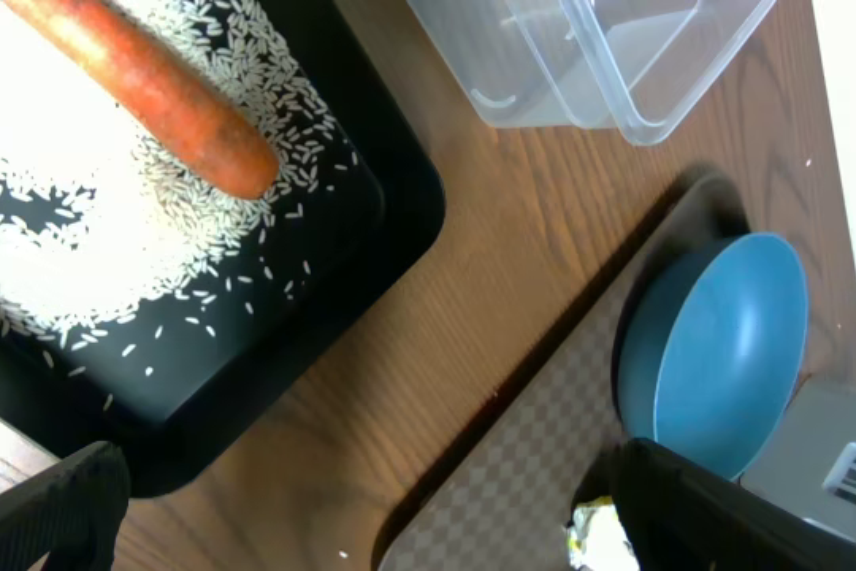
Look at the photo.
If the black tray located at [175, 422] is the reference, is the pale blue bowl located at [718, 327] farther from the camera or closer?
farther

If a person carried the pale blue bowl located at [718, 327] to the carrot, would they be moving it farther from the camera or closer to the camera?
closer

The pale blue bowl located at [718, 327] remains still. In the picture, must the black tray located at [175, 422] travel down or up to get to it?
up

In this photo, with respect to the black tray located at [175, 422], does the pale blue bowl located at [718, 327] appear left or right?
right

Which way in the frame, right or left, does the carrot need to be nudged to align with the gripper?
right

